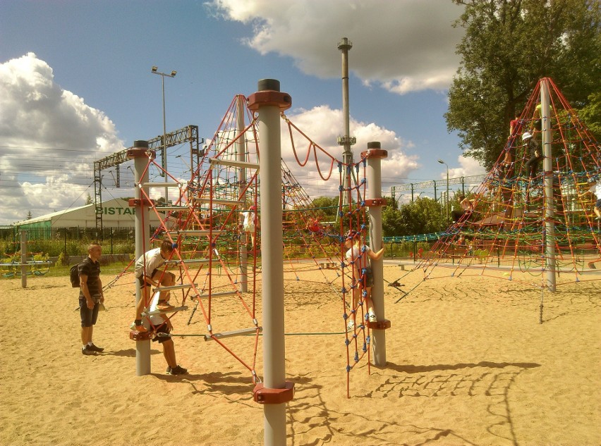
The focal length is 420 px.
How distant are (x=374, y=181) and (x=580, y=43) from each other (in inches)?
951

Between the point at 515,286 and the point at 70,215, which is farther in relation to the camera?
the point at 70,215

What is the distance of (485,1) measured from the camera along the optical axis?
2425 centimetres

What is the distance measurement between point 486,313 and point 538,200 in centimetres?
378

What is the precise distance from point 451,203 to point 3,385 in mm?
34676

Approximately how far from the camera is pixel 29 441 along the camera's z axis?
3.48 metres

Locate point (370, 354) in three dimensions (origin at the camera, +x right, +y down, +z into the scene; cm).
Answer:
(88, 165, 522)

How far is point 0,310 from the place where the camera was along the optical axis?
9.64 m

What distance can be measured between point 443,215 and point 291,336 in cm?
2996

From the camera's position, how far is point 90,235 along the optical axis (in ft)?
97.3

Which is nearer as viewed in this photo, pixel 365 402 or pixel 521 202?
pixel 365 402

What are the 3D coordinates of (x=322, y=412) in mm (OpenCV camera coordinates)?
(201, 1773, 3883)

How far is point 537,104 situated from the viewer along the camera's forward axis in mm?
10547

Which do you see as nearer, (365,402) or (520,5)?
(365,402)

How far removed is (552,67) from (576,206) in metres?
15.8

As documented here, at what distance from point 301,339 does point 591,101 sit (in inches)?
850

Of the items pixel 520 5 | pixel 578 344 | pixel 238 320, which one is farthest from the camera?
pixel 520 5

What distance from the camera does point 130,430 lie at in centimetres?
364

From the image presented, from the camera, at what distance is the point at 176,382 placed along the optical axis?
4785 mm

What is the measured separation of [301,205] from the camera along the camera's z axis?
1052 centimetres

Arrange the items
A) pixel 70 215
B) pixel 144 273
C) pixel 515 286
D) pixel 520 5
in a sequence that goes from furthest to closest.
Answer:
1. pixel 70 215
2. pixel 520 5
3. pixel 515 286
4. pixel 144 273

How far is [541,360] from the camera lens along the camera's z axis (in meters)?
5.08

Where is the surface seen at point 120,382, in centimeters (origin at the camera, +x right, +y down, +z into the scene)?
(-209, 186, 483)
